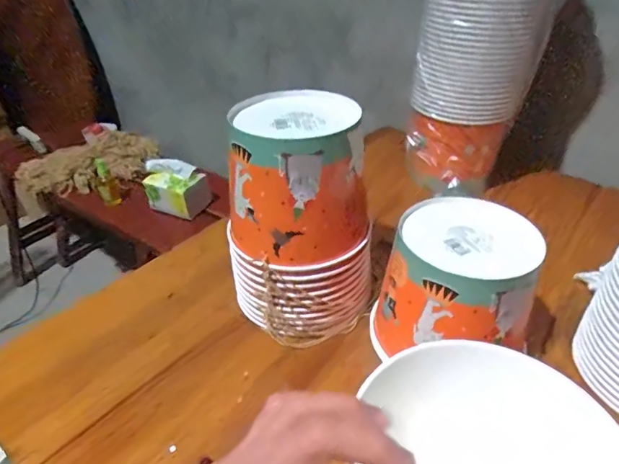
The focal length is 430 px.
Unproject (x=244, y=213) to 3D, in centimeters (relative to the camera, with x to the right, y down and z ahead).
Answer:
(-6.5, -1.8, 42.9)

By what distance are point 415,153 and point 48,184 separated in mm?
1017

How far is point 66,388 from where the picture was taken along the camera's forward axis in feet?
1.448

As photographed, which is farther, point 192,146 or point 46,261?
point 46,261

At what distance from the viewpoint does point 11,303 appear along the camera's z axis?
1.602m

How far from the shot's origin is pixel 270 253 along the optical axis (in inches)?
17.11

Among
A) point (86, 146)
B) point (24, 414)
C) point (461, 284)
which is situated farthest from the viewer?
point (86, 146)

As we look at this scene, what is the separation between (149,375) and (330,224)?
0.246 m

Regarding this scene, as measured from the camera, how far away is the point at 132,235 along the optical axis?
1.300 meters

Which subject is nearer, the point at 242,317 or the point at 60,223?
the point at 242,317

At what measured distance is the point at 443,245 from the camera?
413mm

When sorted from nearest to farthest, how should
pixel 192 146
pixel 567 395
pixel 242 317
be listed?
1. pixel 567 395
2. pixel 242 317
3. pixel 192 146

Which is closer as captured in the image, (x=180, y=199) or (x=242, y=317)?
(x=242, y=317)

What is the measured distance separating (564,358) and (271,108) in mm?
418

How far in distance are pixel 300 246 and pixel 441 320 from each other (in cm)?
14.9

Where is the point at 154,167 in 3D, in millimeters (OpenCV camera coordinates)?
(-370, -153, 1032)

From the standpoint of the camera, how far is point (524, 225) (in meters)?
0.417

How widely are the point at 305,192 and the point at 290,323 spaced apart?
166 mm

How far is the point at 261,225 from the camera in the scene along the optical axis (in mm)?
423

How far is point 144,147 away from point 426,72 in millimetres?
897

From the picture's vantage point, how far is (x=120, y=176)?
118.5 centimetres

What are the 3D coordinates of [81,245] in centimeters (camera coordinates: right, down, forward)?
(-82.8, 4.8, 157.4)

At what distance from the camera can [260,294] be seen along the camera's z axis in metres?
0.471
